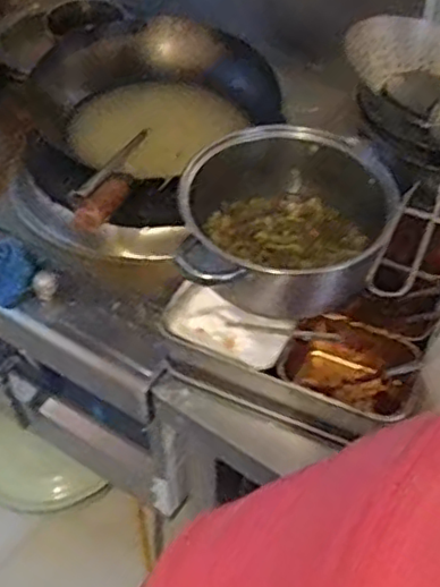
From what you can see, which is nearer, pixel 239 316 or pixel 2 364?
pixel 239 316

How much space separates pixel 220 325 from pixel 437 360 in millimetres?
251

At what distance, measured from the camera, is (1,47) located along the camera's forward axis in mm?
1362

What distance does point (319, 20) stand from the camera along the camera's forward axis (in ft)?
4.30

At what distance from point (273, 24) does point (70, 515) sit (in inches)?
41.18

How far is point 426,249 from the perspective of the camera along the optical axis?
90.7 centimetres

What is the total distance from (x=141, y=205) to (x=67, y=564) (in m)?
0.74

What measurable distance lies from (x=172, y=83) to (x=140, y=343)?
500 millimetres

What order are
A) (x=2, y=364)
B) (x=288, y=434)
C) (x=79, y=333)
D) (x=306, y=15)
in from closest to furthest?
(x=288, y=434) < (x=79, y=333) < (x=2, y=364) < (x=306, y=15)

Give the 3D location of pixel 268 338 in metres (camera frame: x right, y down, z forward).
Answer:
(0.054, 0.049, 0.783)

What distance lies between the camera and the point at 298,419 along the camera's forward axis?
0.76m

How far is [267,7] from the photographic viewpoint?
1369 millimetres

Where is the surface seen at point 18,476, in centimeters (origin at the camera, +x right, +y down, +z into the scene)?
(-38.1, 34.6, 142.7)

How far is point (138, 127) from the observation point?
3.588 ft

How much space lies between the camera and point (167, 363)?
2.642 ft

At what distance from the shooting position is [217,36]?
1.12m

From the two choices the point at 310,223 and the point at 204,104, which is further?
the point at 204,104

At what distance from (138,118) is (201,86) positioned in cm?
11.6

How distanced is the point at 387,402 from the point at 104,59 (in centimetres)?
71.2

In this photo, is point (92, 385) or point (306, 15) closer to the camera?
point (92, 385)

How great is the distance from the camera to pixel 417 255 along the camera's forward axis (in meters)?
0.91

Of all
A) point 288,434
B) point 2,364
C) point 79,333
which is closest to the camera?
point 288,434

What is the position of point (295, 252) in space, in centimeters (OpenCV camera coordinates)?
(8.7, -4.8, 80.0)
